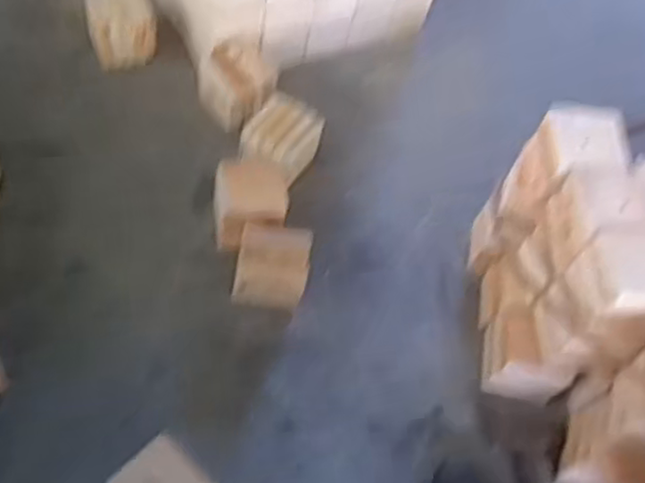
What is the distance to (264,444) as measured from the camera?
0.875 m

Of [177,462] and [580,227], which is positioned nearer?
[177,462]

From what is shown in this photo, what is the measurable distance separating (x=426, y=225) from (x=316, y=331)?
0.863 feet

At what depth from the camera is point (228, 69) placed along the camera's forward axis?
1118 millimetres

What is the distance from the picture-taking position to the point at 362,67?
132.9 centimetres

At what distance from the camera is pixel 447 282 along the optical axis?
1055 mm

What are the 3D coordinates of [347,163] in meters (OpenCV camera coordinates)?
(0.037, -0.127, 1.127)

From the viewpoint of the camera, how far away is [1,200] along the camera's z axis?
3.402 feet

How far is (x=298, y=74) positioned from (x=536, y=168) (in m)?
0.510

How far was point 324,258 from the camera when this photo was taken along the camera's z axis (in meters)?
1.033

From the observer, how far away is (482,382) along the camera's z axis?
985mm

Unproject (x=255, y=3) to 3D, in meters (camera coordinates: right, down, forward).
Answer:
(-0.112, -0.390, 1.125)

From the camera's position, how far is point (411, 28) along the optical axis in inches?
53.45

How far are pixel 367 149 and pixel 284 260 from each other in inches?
12.03

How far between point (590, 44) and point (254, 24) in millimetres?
758

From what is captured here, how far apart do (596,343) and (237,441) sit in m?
0.442

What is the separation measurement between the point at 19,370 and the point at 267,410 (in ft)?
1.050

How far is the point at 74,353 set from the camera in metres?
0.900

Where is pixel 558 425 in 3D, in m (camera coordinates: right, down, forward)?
(0.328, 0.258, 1.004)
